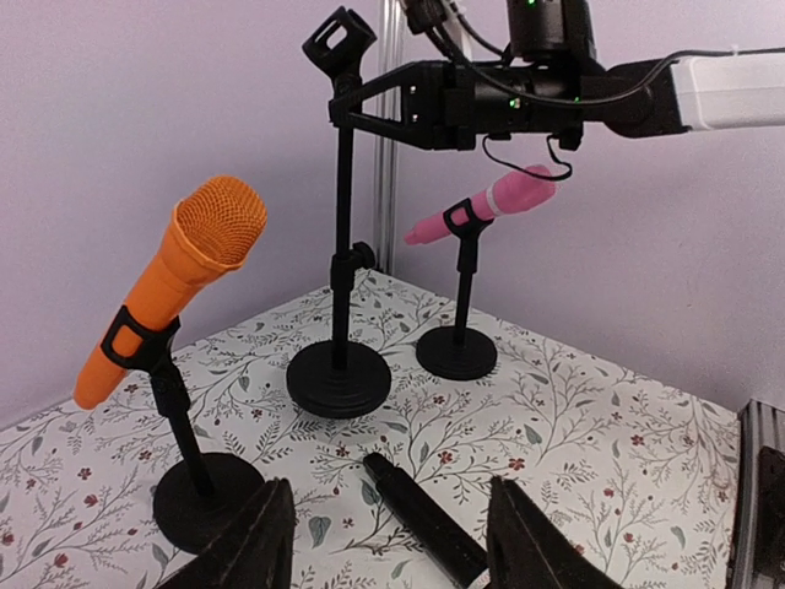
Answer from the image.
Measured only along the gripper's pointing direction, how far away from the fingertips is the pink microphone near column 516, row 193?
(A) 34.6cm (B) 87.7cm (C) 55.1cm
(A) 34.6cm
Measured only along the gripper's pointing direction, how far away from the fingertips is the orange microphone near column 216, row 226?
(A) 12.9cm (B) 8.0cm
(A) 12.9cm
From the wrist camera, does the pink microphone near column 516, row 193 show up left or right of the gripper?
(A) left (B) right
(B) right
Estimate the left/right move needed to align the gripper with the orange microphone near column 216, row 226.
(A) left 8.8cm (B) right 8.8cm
(A) left 8.8cm
